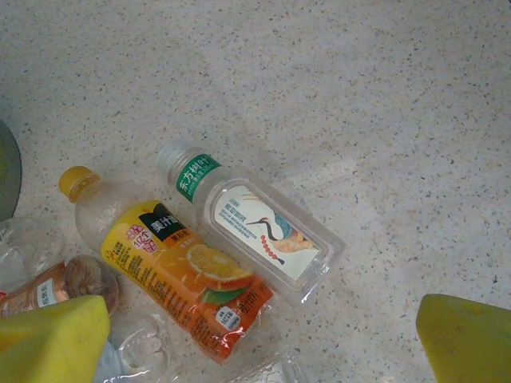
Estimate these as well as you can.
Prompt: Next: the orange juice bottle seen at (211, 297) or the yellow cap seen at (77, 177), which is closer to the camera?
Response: orange juice bottle

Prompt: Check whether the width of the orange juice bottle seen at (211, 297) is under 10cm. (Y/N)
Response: Y

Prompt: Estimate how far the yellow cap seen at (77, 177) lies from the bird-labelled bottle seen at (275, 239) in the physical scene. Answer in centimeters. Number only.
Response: 17.9

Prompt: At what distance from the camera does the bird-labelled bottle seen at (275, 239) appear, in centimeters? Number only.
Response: 21.0

